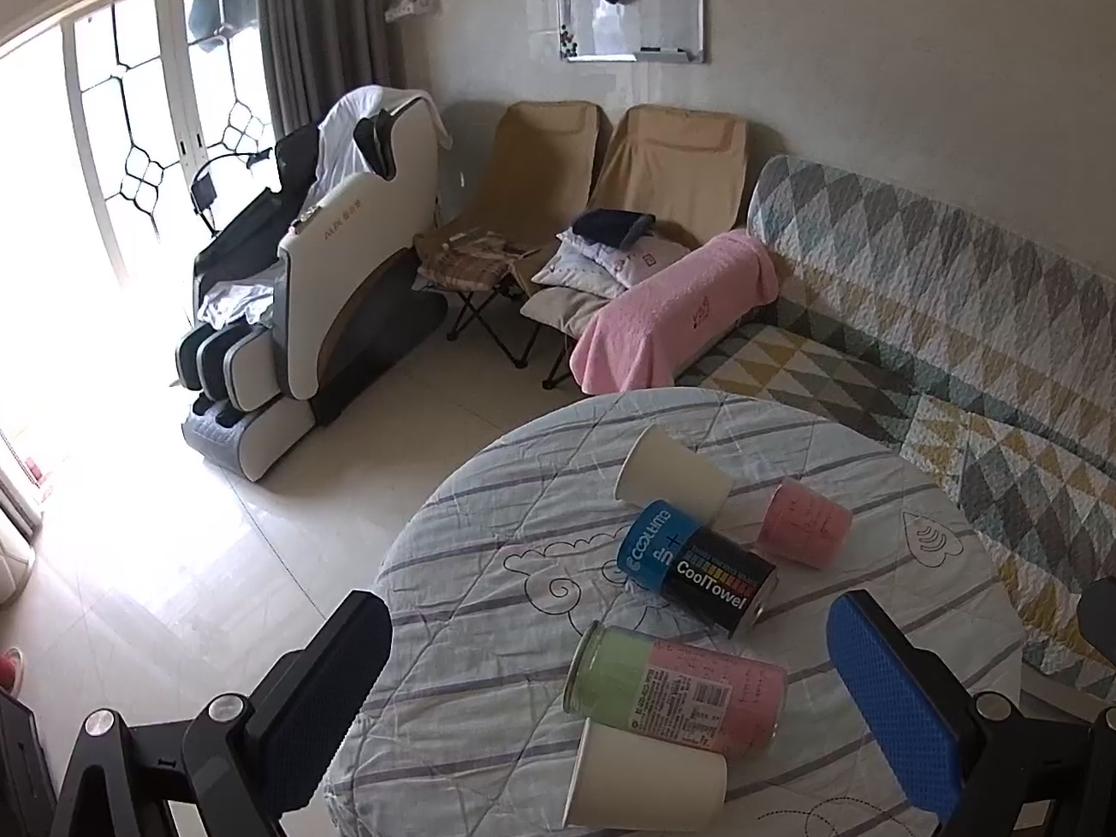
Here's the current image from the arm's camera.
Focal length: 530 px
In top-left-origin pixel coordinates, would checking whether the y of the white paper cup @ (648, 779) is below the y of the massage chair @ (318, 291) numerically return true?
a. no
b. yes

a

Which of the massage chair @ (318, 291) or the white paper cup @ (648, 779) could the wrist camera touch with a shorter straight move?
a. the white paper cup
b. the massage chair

a

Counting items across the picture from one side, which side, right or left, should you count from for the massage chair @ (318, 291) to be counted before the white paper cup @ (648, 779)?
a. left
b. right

a

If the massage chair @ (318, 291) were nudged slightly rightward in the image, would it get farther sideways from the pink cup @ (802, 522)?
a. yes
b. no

b

